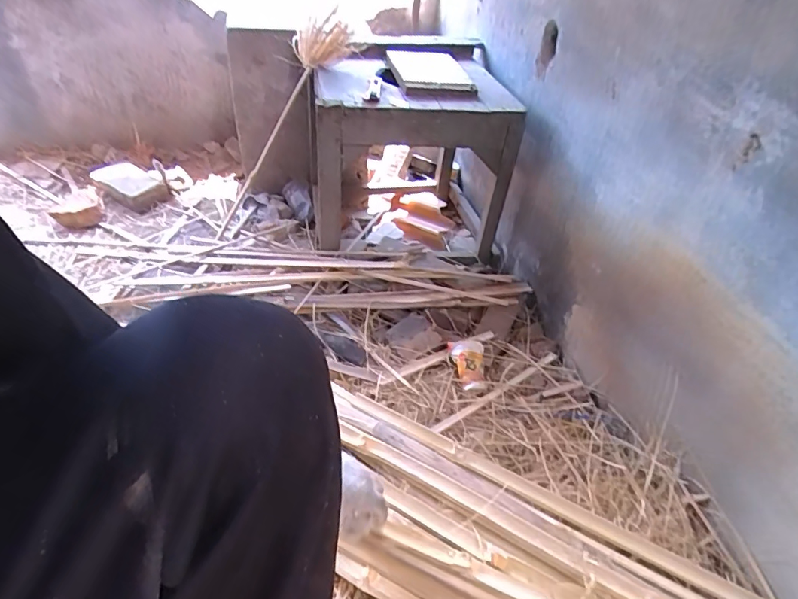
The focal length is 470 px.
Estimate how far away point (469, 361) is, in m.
0.89
